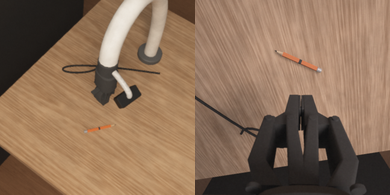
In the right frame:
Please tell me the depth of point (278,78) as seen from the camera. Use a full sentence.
Point (278,78) lies at roughly 305 mm from the camera.
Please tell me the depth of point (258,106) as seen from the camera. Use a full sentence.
Point (258,106) lies at roughly 344 mm from the camera.
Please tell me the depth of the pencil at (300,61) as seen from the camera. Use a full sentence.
The pencil at (300,61) lies at roughly 276 mm from the camera.
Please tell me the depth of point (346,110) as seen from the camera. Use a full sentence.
Point (346,110) lies at roughly 335 mm from the camera.
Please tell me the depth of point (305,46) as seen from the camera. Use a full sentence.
Point (305,46) lies at roughly 271 mm from the camera.
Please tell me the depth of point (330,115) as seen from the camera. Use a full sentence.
Point (330,115) lies at roughly 345 mm from the camera.
